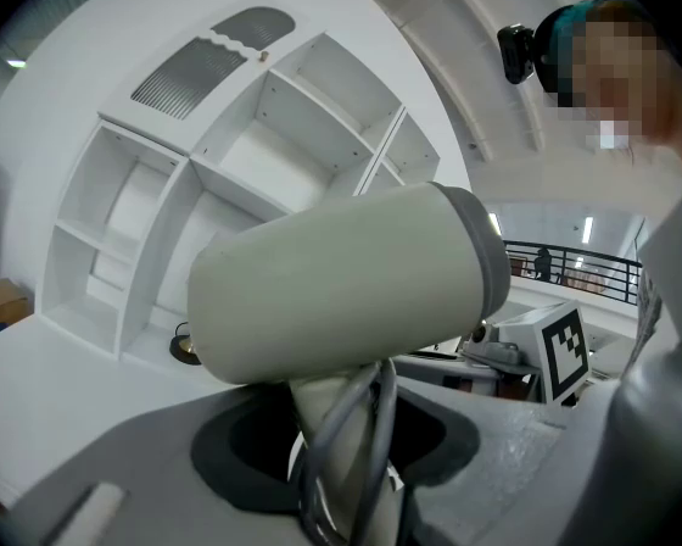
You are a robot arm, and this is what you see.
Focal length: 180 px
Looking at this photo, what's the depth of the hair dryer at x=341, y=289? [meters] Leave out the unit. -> 0.068
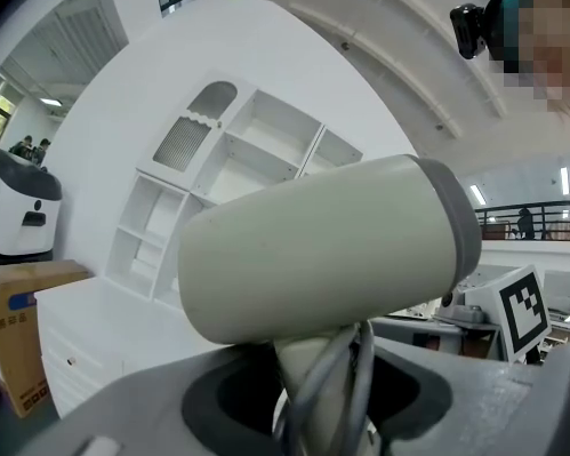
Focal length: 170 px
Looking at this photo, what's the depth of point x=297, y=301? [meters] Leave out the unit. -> 0.067
